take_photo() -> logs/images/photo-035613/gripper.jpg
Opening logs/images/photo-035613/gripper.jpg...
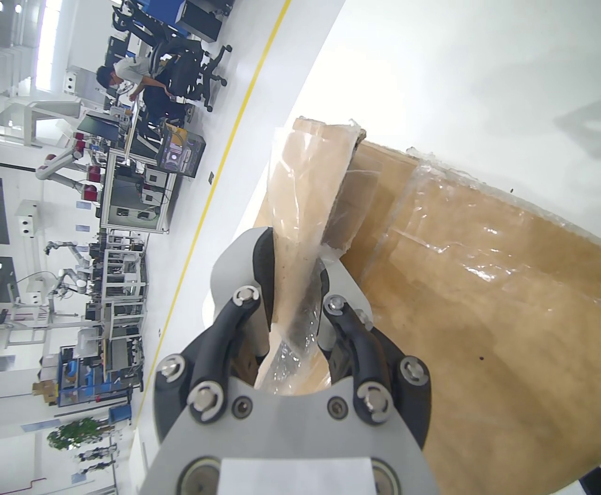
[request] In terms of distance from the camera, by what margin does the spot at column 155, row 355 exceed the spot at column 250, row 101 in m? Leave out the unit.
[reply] 1.63
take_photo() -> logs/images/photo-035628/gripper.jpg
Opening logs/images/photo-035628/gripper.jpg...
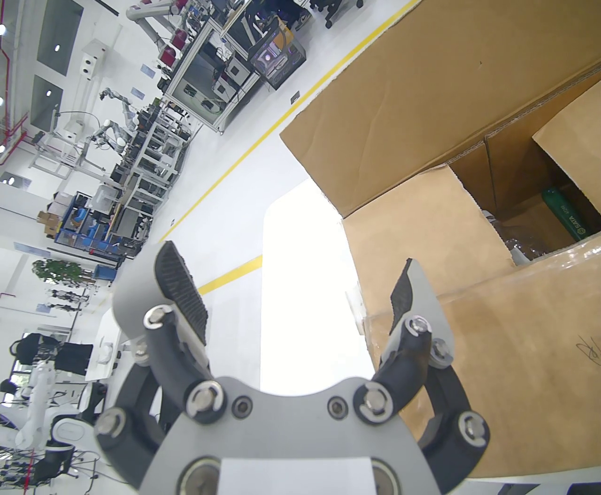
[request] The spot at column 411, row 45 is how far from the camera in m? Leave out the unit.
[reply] 0.18
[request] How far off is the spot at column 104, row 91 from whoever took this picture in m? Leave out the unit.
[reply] 3.78
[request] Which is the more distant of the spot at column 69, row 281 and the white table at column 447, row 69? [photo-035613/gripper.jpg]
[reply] spot at column 69, row 281
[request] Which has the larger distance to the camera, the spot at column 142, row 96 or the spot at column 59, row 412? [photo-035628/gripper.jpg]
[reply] spot at column 142, row 96
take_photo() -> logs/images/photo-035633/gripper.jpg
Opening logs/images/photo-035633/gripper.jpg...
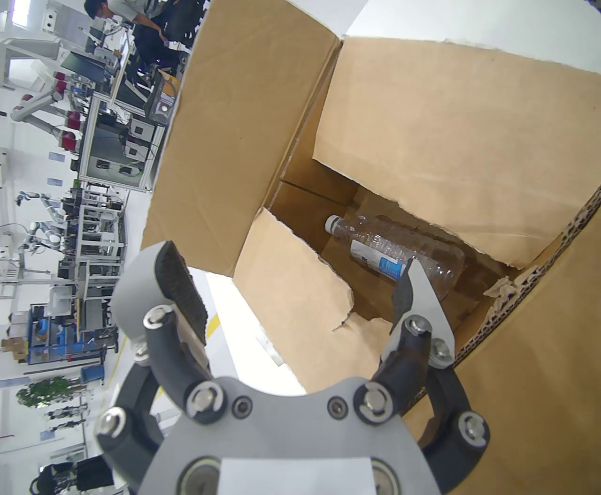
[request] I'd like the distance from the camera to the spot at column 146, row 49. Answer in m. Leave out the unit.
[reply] 2.46
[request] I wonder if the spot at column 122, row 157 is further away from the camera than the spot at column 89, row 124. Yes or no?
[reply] Yes
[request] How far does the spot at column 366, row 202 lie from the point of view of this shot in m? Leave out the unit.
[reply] 0.35
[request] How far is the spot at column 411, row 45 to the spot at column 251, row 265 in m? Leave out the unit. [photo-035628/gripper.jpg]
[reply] 1.59
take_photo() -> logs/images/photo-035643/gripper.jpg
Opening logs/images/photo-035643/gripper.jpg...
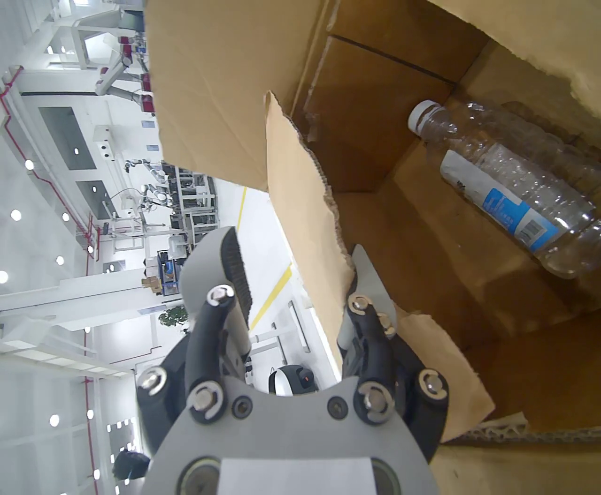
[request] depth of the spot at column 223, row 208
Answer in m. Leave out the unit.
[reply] 4.17
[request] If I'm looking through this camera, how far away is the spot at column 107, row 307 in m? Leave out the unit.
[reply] 5.64
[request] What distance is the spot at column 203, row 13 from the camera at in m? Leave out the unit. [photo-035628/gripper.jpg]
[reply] 2.30
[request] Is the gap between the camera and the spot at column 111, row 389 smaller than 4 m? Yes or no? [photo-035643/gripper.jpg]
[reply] No
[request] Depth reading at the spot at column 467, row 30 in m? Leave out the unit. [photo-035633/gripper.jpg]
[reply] 0.27
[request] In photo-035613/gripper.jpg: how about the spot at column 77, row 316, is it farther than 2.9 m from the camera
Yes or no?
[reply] Yes
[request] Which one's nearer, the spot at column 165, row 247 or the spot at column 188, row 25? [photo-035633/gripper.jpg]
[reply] spot at column 165, row 247
